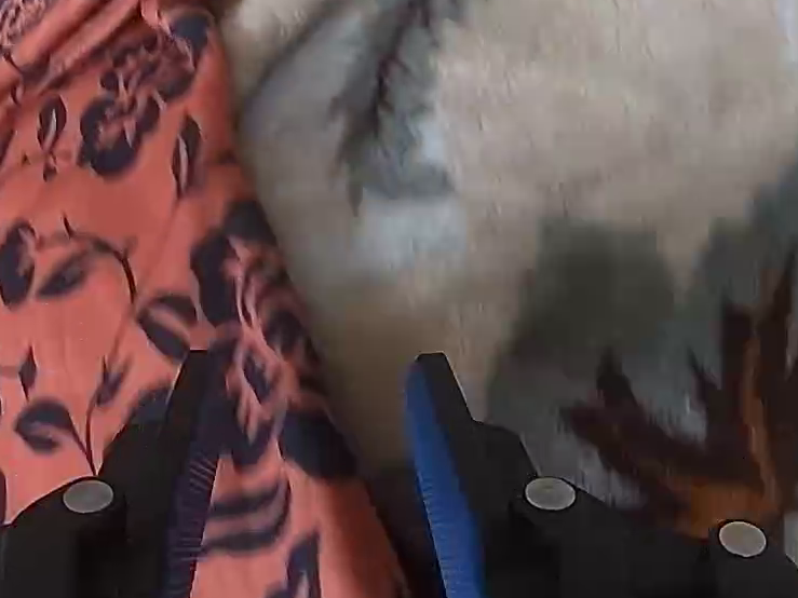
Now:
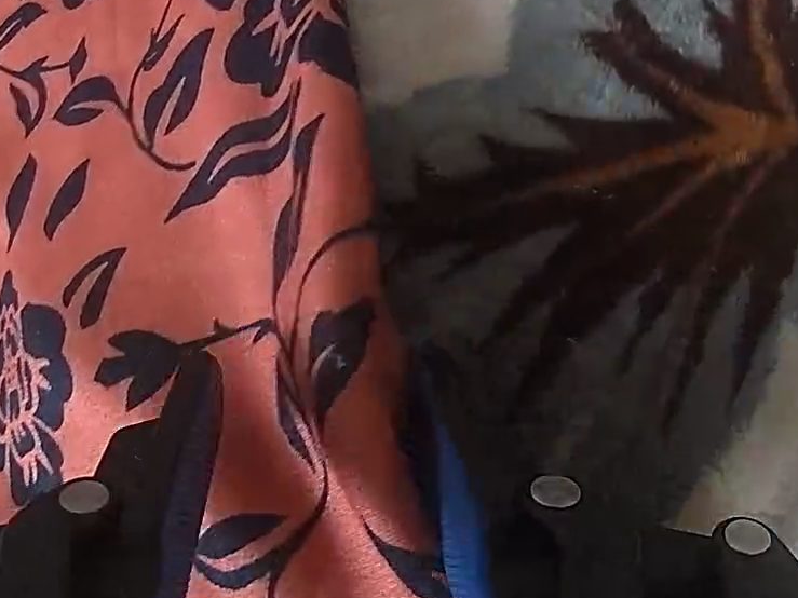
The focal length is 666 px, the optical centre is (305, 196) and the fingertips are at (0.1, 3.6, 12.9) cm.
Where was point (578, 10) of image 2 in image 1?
[558, 380]
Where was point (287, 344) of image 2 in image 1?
out of view
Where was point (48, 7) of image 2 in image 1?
out of view
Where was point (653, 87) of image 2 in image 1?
[634, 469]
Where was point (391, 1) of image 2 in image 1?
[363, 364]
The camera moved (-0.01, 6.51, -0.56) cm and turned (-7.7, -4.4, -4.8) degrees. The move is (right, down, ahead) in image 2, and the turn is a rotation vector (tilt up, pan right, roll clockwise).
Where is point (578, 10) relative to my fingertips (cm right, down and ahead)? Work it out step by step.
Match in image 1: (558, 380)
Lens distortion: too large to triangulate
Depth by eye ≈ 13.0 cm
Right of the camera ≈ 5.8 cm
Down from the camera ≈ -4.0 cm
Offset = (right, down, depth) − fingertips = (5.8, -4.0, 13.0) − (0.1, 3.6, 12.9) = (5.7, -7.6, 0.1) cm
If I closed now, would that point be between the fingertips? no
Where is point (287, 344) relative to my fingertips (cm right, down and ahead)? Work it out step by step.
Match in image 1: out of view, so can't triangulate
Depth by eye ≈ 11.7 cm
Right of the camera = (x − centre x) × depth ÷ focal length = (287 − 305) × 11.7 ÷ 666 = -0.3 cm
Down from the camera = (y − centre y) × depth ÷ focal length = (344 − 196) × 11.7 ÷ 666 = 2.6 cm
Offset = (right, down, depth) − fingertips = (-0.3, 2.6, 11.7) − (0.1, 3.6, 12.9) = (-0.4, -1.0, -1.2) cm
If I closed now, would that point be between the fingertips? maybe
